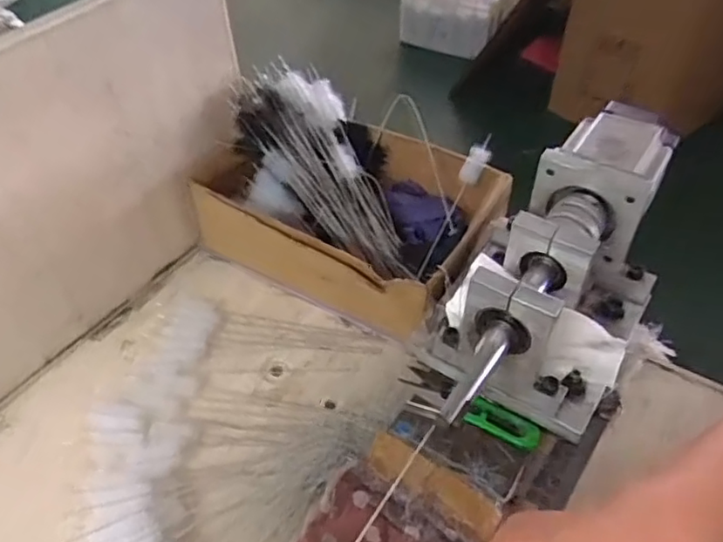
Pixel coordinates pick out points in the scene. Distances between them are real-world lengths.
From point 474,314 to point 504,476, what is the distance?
5.00 inches

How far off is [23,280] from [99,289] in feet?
0.285

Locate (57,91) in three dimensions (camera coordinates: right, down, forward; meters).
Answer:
(-0.243, -0.143, 0.494)

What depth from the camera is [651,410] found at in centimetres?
53.5

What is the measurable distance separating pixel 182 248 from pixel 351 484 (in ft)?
1.230

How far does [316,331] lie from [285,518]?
18.6 cm

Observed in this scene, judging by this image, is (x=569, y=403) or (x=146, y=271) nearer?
(x=569, y=403)

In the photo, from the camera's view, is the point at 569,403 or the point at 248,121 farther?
the point at 248,121

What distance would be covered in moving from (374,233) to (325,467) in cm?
23.8

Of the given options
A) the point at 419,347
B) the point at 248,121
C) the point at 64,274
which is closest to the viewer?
the point at 419,347

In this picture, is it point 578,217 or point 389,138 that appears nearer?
point 578,217

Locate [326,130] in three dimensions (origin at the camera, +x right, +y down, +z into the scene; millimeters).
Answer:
(-37, -151, 663)

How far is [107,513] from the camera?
444mm

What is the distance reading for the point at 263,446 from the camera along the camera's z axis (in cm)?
51.8

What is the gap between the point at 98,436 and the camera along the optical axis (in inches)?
20.12

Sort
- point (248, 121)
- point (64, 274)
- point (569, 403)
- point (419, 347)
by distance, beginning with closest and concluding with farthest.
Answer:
point (569, 403)
point (419, 347)
point (64, 274)
point (248, 121)

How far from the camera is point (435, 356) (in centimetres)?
49.2

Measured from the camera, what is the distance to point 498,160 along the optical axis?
229.5cm

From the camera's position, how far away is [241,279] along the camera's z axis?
2.160 feet

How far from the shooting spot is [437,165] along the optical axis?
656mm

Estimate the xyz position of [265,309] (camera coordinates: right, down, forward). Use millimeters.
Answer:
(-98, 40, 629)

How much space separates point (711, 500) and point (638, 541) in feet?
0.155

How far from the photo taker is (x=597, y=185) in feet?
1.585
